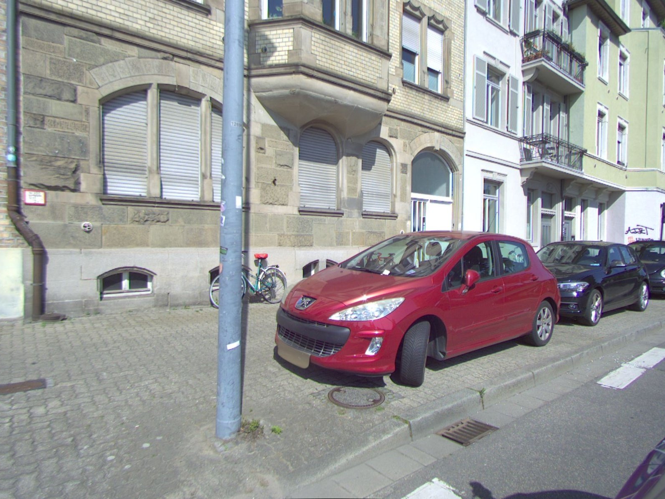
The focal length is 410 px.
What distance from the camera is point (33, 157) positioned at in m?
5.90

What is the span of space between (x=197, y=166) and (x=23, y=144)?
2.57m

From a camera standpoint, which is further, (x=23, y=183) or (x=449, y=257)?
(x=23, y=183)

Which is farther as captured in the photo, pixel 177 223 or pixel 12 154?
pixel 177 223

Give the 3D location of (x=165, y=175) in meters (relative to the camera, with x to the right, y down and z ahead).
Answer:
(-2.93, -1.25, 7.25)

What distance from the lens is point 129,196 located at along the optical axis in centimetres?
666

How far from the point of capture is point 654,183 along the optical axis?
2076 cm

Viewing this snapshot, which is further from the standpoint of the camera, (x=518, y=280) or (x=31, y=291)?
(x=31, y=291)

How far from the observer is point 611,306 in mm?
7733

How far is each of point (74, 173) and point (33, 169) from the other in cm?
50

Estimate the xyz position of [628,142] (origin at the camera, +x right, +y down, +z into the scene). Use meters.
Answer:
(15.02, -5.21, 20.76)

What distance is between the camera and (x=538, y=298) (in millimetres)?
5358

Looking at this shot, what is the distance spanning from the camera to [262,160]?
8254 mm

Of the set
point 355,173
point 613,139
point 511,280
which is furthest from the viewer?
point 613,139

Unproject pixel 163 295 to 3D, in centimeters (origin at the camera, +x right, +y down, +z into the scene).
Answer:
(-289, 75, 706)

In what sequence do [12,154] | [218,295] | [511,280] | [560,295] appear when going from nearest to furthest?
1. [511,280]
2. [12,154]
3. [560,295]
4. [218,295]

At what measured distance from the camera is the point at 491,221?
14620 millimetres

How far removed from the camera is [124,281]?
22.3 feet

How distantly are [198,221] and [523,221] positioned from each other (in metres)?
12.3

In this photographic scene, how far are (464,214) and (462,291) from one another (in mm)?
8931

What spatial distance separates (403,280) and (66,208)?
521cm

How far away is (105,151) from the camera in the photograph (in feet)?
21.8

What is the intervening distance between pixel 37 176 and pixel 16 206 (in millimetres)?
490
